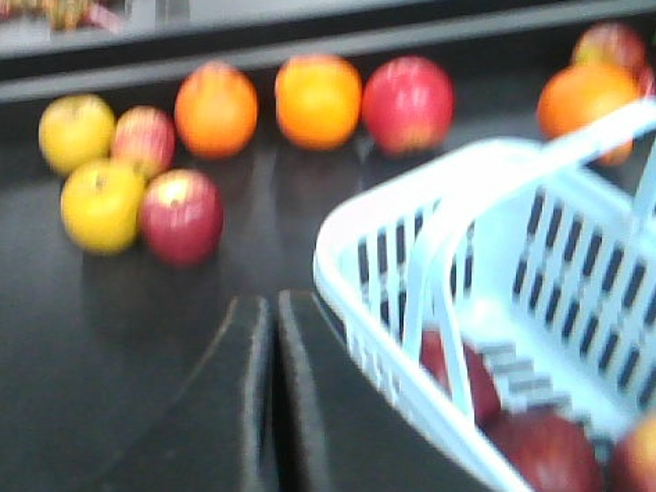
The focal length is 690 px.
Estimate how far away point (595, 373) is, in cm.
49.4
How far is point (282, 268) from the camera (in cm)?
62.0
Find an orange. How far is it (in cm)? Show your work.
Location: (316, 86)
Endpoints: (318, 54), (318, 148)
Size in pixels = 148 - 54 = 94 px
Real size ≈ 10.2 cm
Distance = focal length · real size / size in pixels = 690 · 10.2 / 94 = 74.9 cm
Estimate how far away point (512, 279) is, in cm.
53.9
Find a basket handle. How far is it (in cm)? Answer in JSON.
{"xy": [433, 252], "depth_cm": 31.7}
